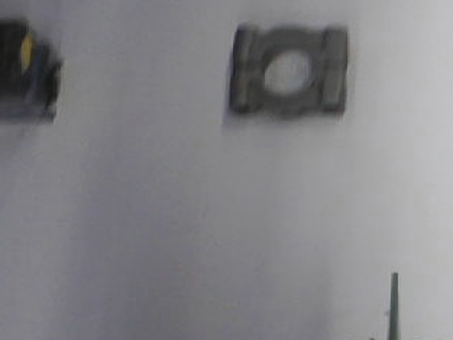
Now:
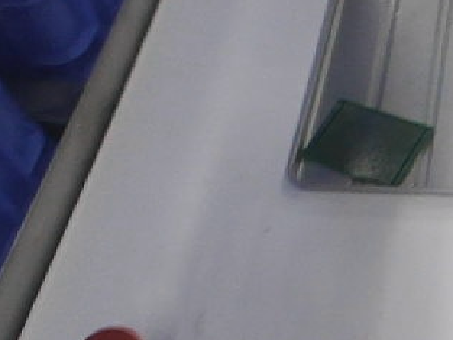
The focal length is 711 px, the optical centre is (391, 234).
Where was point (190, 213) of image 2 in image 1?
out of view
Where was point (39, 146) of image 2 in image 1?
out of view
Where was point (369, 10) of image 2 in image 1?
out of view
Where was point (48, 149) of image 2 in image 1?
out of view
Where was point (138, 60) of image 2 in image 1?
out of view
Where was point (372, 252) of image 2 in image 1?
out of view
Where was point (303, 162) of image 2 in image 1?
out of view
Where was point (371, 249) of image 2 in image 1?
out of view
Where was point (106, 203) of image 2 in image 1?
out of view
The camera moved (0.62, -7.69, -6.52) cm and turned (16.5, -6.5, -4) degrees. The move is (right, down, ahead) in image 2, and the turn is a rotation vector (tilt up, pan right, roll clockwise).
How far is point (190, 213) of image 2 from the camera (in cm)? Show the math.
Same point in image 1: out of view, so can't triangulate
Depth by eye ≈ 48.6 cm
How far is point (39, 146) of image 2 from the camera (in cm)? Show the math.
Same point in image 1: out of view, so can't triangulate
Depth by eye ≈ 47.3 cm
